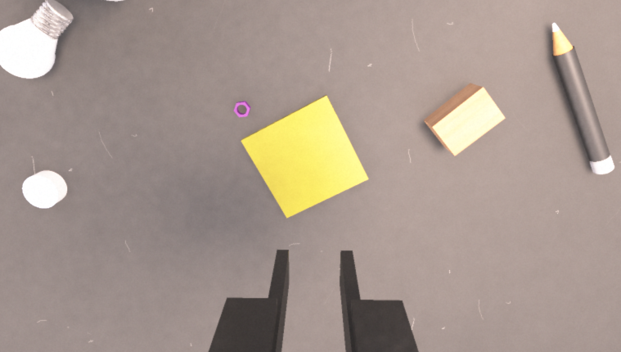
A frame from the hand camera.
Check whether the distance from the camera to the nut at (242, 114) exceeds 10cm. (Y/N)
Answer: Y
What's the depth to the marker at (581, 103)?
Answer: around 26.6cm
In this image, which is closer: the bulb at (33, 41) or the spot at (91, 221)?
Answer: the bulb at (33, 41)
Find the depth of the spot at (344, 173).
Answer: around 28.9cm
